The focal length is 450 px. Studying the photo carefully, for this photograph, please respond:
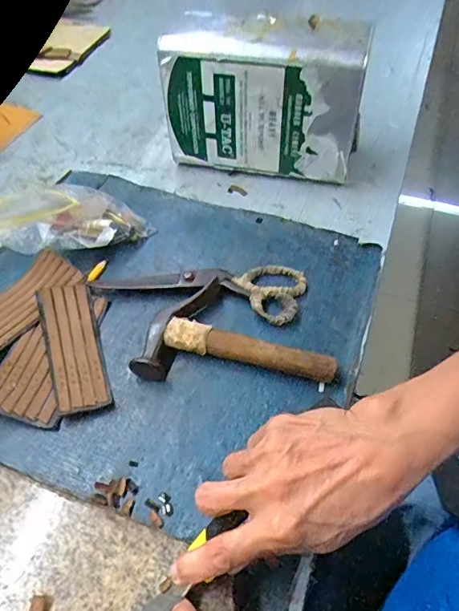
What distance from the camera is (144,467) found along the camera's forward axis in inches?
14.55

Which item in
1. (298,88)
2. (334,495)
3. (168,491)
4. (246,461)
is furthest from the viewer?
(298,88)

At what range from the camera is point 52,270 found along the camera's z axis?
46.2 centimetres

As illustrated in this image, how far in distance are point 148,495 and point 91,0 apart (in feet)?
2.796

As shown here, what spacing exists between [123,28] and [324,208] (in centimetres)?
53.5

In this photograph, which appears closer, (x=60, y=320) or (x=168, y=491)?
(x=168, y=491)

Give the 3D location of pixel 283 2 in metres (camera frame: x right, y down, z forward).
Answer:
(0.096, -0.539, 0.807)

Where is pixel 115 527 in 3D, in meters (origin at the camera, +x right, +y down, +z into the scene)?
(-0.080, 0.156, 0.319)

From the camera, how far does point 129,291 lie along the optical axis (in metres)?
0.467

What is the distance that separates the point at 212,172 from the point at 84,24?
0.440 m

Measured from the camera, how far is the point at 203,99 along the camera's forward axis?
0.499 meters

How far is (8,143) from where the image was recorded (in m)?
0.625

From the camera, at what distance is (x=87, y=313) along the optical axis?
450 millimetres

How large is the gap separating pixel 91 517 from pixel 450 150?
1147 millimetres

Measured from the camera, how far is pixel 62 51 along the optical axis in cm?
72.7

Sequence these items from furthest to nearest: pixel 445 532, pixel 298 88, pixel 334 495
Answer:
pixel 298 88 > pixel 445 532 > pixel 334 495

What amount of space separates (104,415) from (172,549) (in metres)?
0.131

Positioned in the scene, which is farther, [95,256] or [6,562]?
[95,256]

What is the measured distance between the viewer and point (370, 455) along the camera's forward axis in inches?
10.55

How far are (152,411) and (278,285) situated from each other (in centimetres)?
17.7

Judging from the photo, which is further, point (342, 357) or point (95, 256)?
point (95, 256)

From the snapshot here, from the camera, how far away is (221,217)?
520 millimetres

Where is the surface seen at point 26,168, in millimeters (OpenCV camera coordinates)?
(-265, -178, 591)
